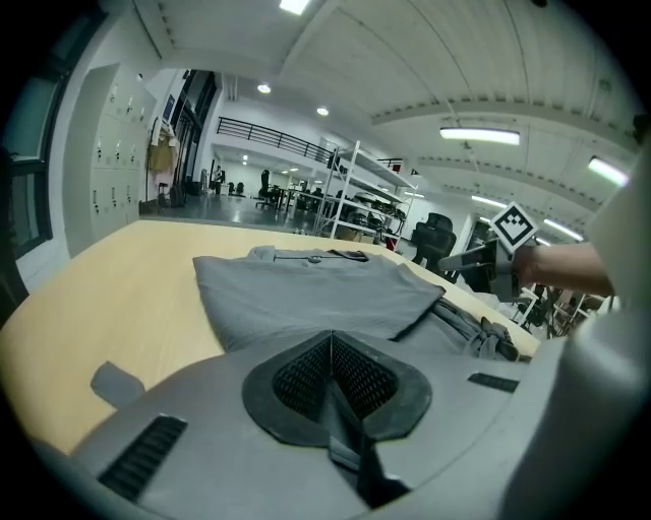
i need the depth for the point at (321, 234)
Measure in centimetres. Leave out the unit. 299.0
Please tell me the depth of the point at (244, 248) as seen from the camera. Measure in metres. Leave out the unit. 0.333
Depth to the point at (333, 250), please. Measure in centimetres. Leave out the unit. 43.3
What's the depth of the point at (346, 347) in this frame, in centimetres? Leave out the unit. 8.5
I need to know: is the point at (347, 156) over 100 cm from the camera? yes
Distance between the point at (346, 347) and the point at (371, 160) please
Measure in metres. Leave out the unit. 2.887
